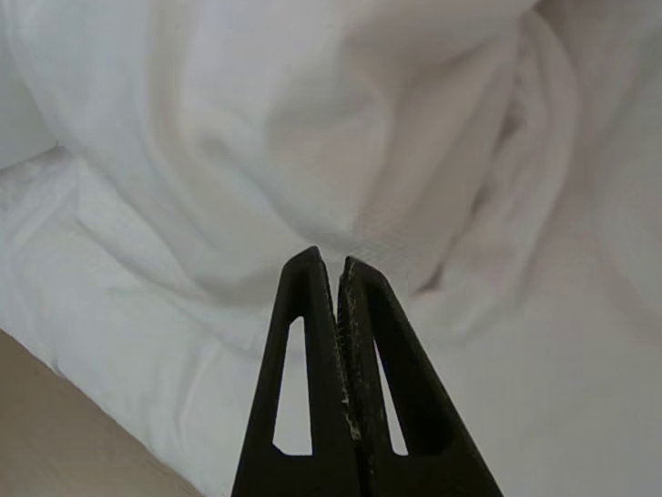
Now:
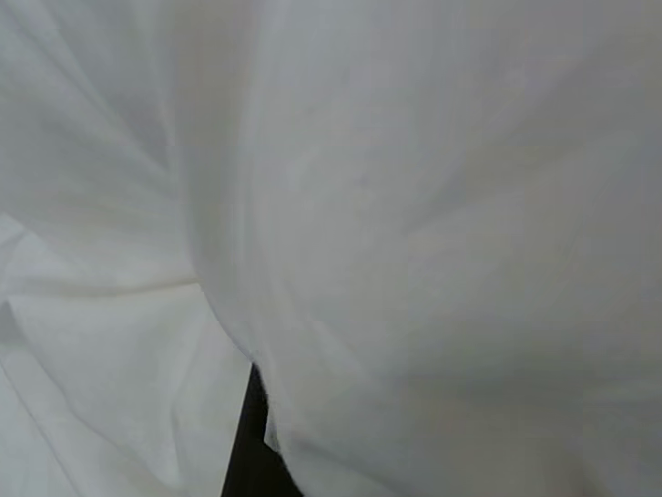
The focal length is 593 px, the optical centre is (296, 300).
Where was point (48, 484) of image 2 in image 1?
[150, 350]
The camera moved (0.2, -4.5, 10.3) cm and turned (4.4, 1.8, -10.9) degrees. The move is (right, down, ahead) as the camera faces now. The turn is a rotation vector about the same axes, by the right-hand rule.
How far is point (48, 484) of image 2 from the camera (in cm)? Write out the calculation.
Same point in image 1: (150, 350)
Lens distortion: small
Without the rotation = (150, 350) rotated by (-4.4, -1.8, 10.9) degrees = (118, 366)
Parallax in y = 366 - 484 = -118 px
Pixels from centre = 366 - 300 = 66 px
Depth = (focal length · move down - pixels from centre · move ahead) / parallax = (593 · (-4.5) - 66 · 10.3) / (-118) = (-2668.5 - 679.8) / (-118) = -3348.3 / (-118) = 28.4 cm
